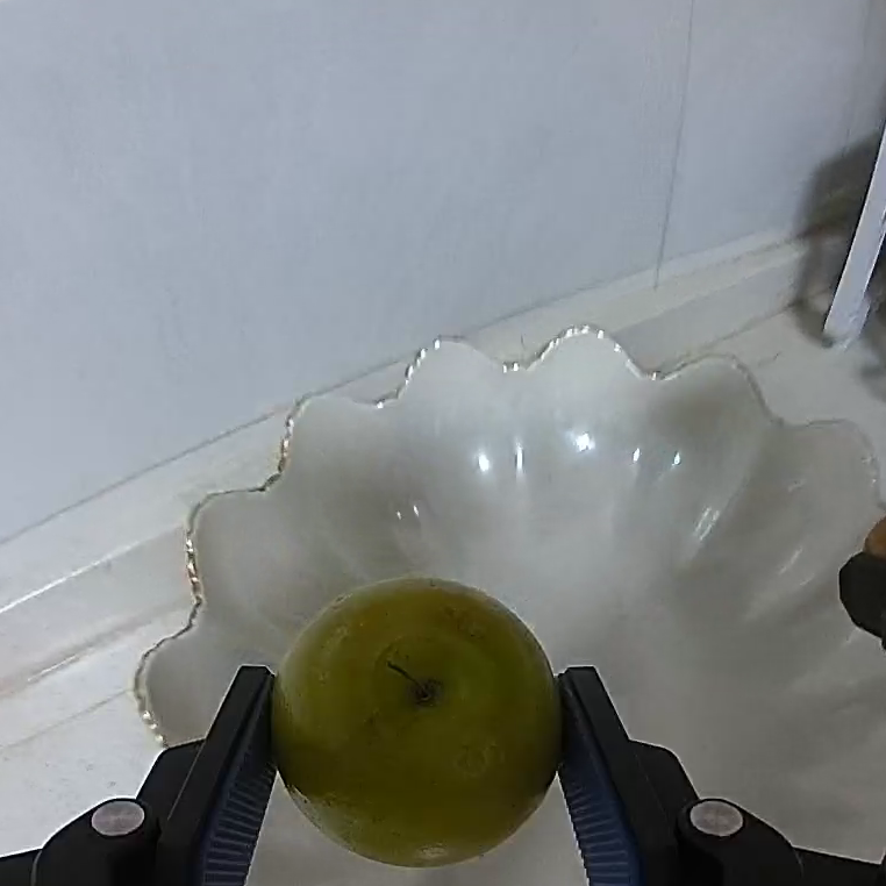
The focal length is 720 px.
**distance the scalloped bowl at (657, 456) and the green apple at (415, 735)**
I'd say 23.3 cm.

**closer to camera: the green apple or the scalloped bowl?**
The green apple, by the look of it.

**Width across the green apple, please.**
I'd estimate 4.3 cm.

